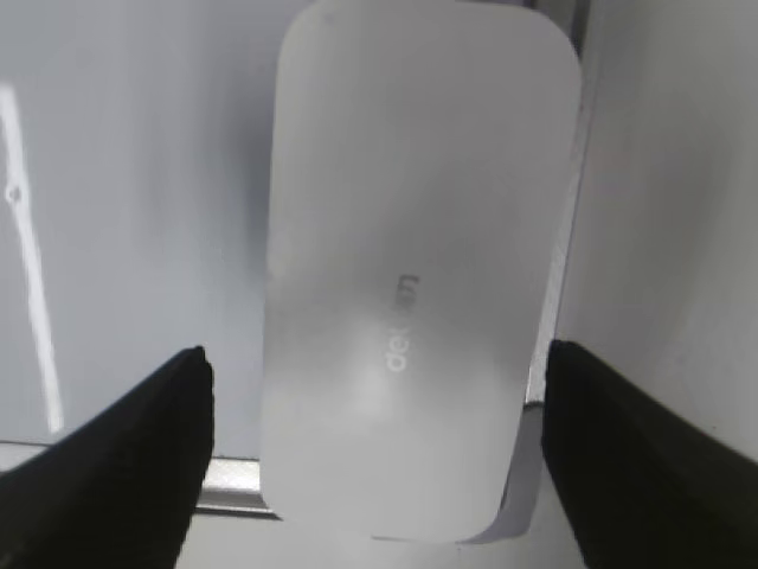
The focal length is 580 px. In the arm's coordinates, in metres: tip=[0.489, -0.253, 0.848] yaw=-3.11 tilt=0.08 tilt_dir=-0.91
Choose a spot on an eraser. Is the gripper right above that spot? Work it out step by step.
Eraser: pixel (415, 273)
Going straight down, the gripper lands at: (378, 340)
Offset right in the picture ≈ 0.009 m
Offset up in the picture ≈ 0.017 m
Picture right, in the arm's axes = (cos(yaw), sin(yaw)) = (cos(-3.11), sin(-3.11)) = (-1.000, -0.032)
Picture up, in the arm's axes = (-sin(yaw), cos(yaw)) = (0.032, -1.000)
Move = offset right × picture right + offset up × picture up = 0.009 × (-1.000, -0.032) + 0.017 × (0.032, -1.000) = (-0.008, -0.017) m
Goal = tip + move = (0.489, -0.253) + (-0.008, -0.017) = (0.481, -0.270) m
Distance to move = √((-0.008)² + (-0.017)²) = 0.019 m
Lined up (within 0.02 m)? 0.019 < 0.02, so yes
